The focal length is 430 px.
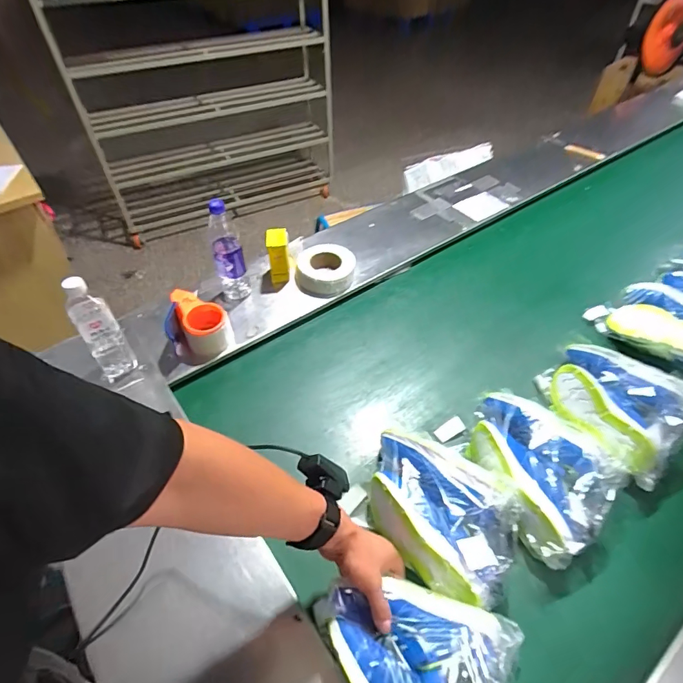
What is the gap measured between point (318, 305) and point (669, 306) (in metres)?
0.745

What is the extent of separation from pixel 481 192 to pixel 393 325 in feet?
2.092

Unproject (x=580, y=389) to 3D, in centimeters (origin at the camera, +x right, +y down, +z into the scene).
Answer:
(42.8, 8.6, 76.7)

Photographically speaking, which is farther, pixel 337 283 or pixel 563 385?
pixel 337 283

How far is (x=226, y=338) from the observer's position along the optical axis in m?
0.856

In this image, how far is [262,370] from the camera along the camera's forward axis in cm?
87.1

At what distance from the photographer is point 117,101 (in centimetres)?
196.1

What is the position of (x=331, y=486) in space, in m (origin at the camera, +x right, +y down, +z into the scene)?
(-0.012, 0.170, 0.502)

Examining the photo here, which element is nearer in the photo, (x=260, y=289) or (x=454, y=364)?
(x=454, y=364)

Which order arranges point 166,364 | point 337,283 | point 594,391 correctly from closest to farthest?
point 594,391
point 166,364
point 337,283

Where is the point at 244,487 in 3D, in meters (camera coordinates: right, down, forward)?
(-0.091, 0.137, 0.403)

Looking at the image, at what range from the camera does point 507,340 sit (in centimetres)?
92.3

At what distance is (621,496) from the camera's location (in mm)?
683

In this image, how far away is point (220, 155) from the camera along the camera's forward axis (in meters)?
2.346

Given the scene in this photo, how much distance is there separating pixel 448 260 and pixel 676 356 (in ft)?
1.749

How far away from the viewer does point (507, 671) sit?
497mm

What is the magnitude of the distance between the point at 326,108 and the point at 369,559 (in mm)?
2658

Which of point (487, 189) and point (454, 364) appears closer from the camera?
point (454, 364)

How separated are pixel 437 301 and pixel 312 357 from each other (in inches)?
13.35

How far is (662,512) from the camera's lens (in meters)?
0.676

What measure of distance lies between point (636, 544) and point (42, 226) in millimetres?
1629

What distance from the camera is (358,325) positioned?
3.183 ft

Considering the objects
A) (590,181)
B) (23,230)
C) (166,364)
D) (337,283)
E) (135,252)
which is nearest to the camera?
(166,364)
